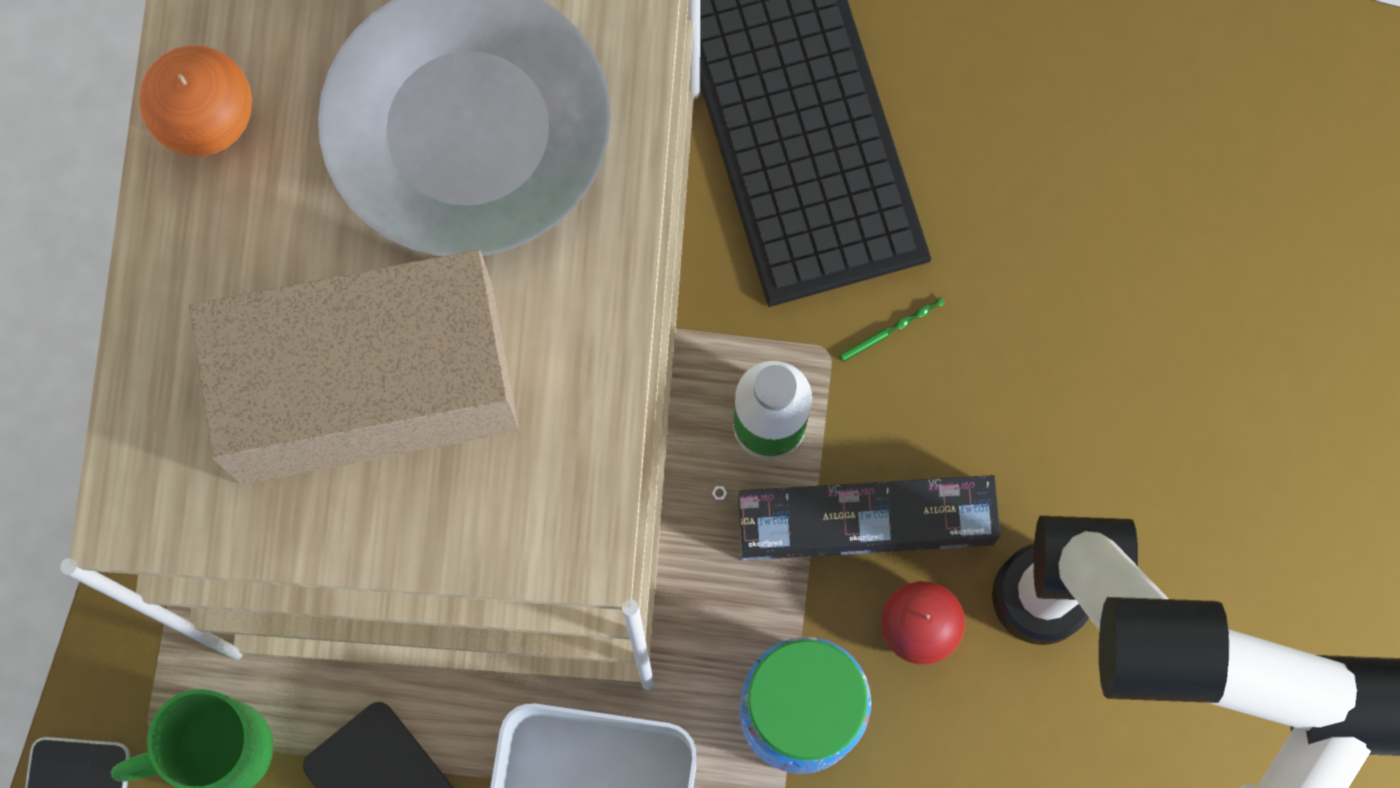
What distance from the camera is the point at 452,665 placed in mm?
1629

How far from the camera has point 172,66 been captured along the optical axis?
120.8cm

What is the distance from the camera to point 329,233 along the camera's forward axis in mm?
1245

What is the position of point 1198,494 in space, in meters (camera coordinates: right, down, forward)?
(0.375, 0.076, 1.671)

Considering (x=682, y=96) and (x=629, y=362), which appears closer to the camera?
(x=629, y=362)

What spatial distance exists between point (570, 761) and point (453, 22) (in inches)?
23.76

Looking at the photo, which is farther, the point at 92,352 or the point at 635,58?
the point at 92,352

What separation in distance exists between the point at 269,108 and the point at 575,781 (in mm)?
592

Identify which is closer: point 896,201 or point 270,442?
point 270,442

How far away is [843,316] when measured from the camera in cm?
170.1

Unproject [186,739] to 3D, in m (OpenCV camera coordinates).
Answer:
(-0.376, 0.253, 1.626)

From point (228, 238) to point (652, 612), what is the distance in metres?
0.519

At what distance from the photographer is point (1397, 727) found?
123.6cm

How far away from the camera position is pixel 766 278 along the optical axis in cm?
169.3

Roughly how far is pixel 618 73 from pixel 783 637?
537mm

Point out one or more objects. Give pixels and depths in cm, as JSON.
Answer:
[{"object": "bottle", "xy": [771, 410], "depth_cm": 156.6}, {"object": "keyboard", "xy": [806, 145], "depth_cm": 171.7}]

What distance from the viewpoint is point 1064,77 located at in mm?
1744

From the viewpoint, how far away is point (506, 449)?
121.8 cm
